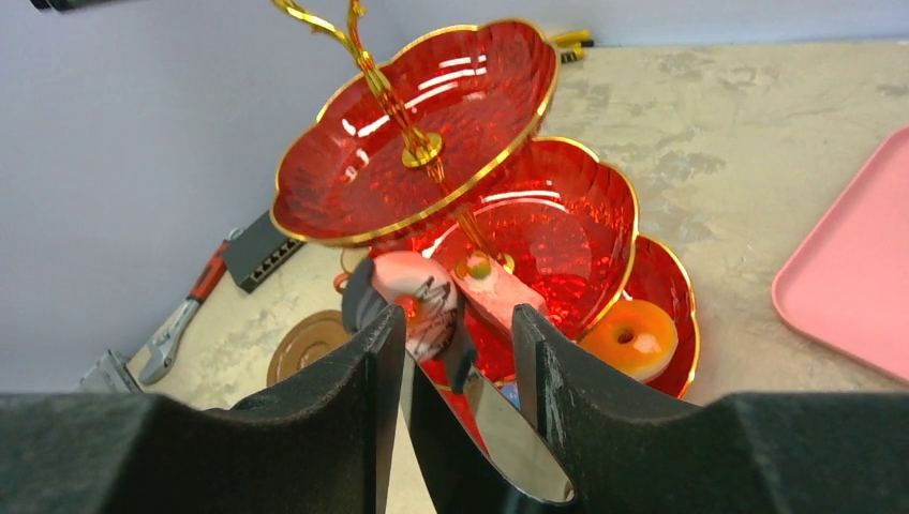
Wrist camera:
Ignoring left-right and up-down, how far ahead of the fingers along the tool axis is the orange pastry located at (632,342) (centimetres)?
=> 6.2cm in the pointing direction.
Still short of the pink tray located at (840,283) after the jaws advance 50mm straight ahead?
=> yes
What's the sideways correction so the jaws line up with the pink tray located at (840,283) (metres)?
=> Just about 0.272m right.
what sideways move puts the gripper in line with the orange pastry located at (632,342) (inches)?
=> Roughly 4.2in right for the orange pastry located at (632,342).
